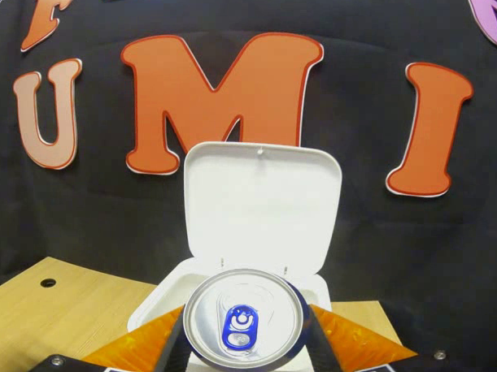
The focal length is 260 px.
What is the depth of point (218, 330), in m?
0.12
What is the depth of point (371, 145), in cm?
40.0
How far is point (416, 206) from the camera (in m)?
0.44
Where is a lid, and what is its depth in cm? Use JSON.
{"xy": [261, 188], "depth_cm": 29.9}
